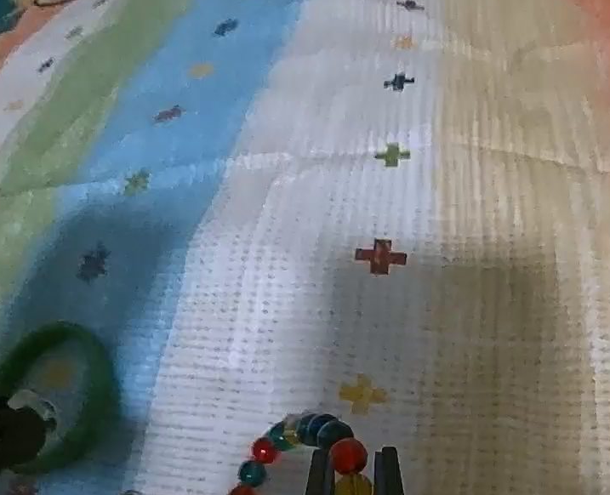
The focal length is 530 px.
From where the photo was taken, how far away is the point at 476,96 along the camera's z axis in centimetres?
26.1

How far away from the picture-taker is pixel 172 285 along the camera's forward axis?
225mm

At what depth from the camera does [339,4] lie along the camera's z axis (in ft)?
1.201

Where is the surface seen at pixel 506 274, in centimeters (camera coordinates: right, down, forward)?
(7.6, 0.9, 18.9)

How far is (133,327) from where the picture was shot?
0.712 ft

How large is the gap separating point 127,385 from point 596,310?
0.609 ft

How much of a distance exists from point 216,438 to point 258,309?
54mm

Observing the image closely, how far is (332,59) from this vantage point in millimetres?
312

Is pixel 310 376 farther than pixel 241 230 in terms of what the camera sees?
No

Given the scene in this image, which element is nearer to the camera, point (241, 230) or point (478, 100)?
point (241, 230)

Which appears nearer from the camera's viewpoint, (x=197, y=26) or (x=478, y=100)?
(x=478, y=100)

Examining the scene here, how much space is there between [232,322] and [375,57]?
18.9 cm

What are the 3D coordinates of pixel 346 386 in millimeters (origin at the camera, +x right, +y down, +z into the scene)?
(14, 48, 175)

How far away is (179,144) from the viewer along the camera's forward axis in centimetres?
29.2

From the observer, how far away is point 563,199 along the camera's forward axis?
0.204 m

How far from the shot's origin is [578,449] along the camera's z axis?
5.60 inches

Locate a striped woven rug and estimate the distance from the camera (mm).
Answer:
(534, 146), 228 mm

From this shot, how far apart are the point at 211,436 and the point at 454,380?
0.088 metres
